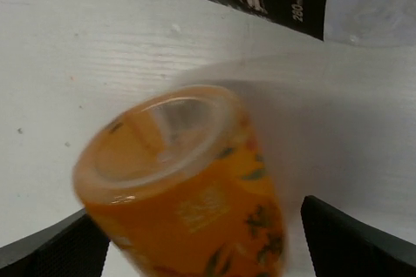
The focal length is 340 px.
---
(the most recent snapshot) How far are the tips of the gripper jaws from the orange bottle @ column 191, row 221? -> 2.2 inches
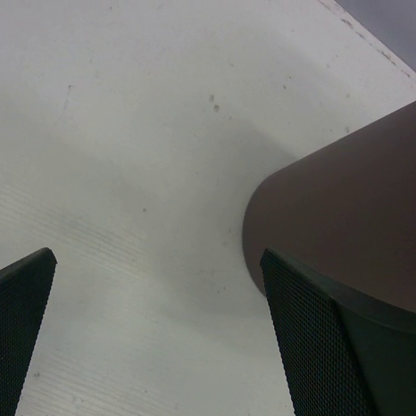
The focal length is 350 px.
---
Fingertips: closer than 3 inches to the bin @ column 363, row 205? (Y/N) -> N
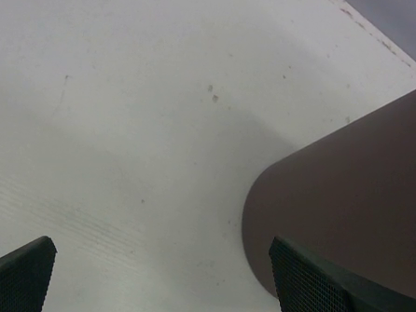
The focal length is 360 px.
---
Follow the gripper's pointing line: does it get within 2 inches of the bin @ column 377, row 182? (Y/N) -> N
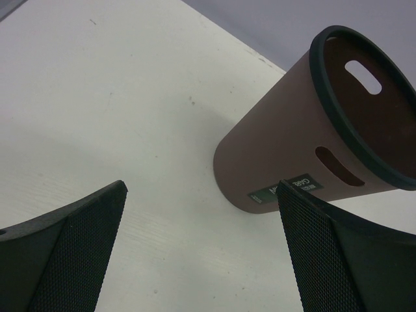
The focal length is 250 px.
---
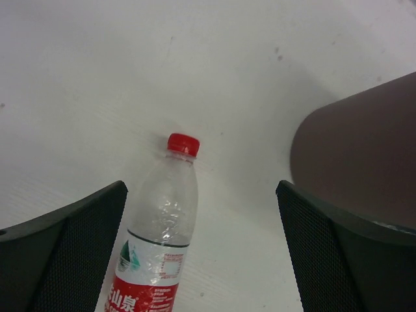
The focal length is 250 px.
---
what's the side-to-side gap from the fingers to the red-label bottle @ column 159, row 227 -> Left by 1.5 inches
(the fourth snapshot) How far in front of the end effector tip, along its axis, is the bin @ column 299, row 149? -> 3.9 inches
